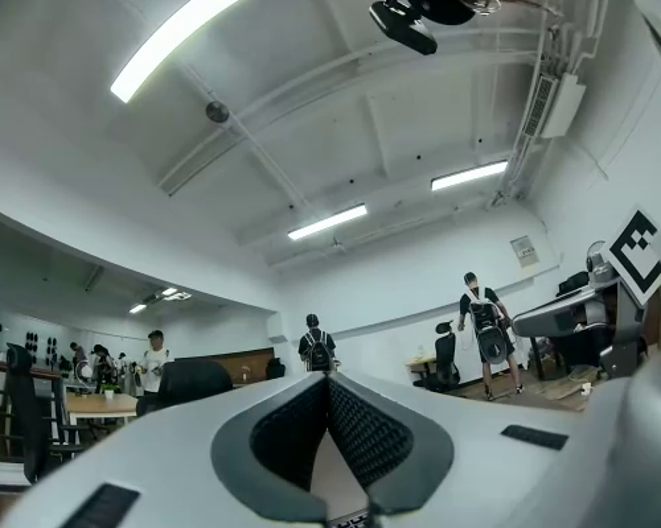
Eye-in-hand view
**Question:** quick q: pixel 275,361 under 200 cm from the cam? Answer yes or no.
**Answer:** no

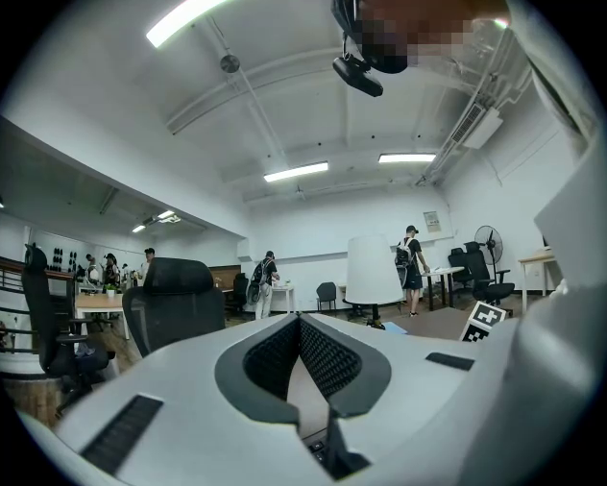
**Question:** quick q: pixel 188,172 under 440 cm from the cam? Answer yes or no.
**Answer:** yes

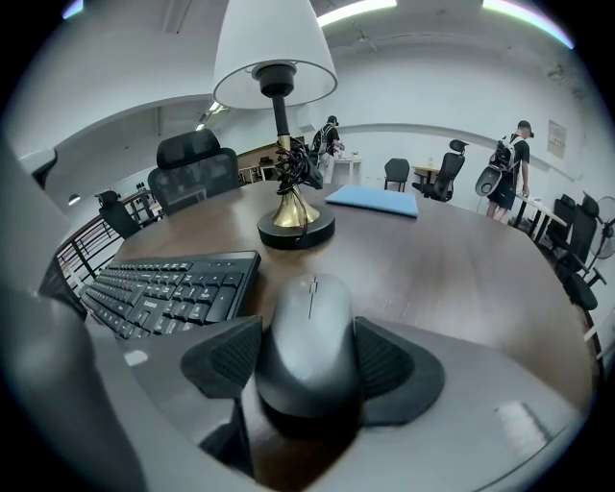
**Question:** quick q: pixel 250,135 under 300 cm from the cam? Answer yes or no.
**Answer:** no

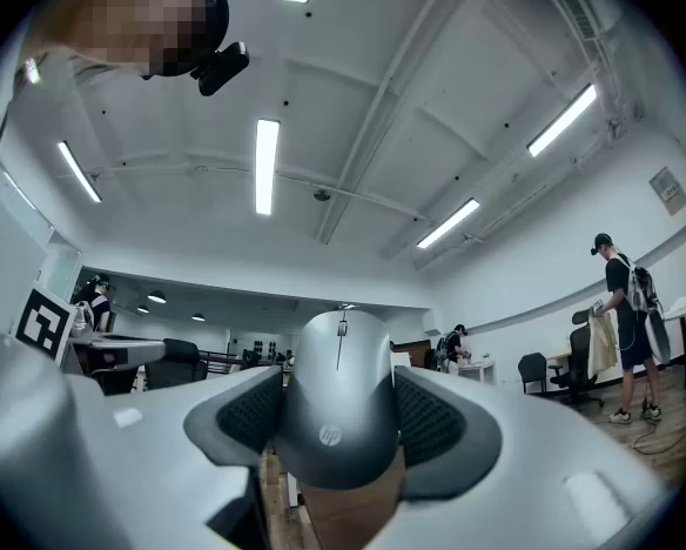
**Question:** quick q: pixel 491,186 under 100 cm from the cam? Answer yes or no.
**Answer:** no

